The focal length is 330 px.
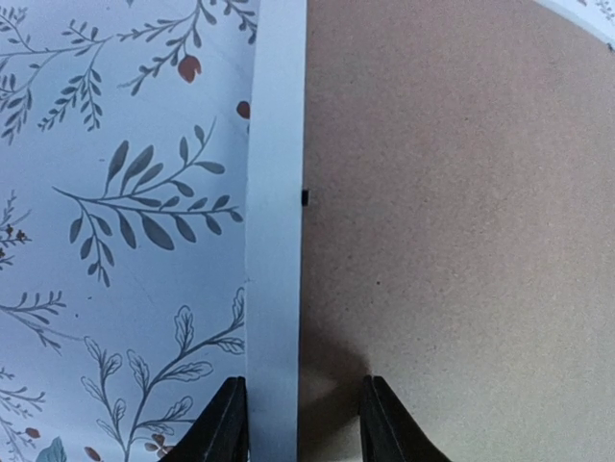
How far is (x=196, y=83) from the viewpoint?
0.099m

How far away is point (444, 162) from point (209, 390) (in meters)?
0.110

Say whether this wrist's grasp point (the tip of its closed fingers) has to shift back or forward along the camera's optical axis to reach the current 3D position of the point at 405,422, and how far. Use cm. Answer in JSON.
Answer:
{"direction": "back", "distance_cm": 2.8}

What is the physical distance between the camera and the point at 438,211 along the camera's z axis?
10.2cm

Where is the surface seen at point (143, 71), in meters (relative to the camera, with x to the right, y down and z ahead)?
(-0.056, -0.054, 0.096)

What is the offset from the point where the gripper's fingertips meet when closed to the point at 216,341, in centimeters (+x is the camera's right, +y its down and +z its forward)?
(-2.9, -1.5, 0.5)

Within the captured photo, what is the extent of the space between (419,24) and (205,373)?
148 mm

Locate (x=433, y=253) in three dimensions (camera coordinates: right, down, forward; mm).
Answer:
(42, 9, 102)

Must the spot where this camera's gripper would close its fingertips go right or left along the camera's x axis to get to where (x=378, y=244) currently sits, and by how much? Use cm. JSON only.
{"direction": "right", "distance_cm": 2.3}

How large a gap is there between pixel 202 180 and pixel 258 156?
19mm

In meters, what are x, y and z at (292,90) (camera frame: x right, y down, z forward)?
(-0.004, -0.043, 0.099)

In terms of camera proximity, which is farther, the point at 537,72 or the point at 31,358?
the point at 537,72

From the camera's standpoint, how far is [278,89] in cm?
9.8

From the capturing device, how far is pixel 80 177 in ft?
0.305

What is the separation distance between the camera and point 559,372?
0.366ft

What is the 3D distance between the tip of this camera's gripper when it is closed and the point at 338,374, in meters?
0.013

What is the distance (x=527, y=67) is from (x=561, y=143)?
3.7 cm

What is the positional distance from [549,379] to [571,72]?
0.150 metres

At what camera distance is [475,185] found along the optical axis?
0.104 metres

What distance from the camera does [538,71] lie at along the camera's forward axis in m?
0.110

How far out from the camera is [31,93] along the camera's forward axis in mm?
89

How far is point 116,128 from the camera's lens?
0.095 m

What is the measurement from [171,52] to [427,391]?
15.1 centimetres
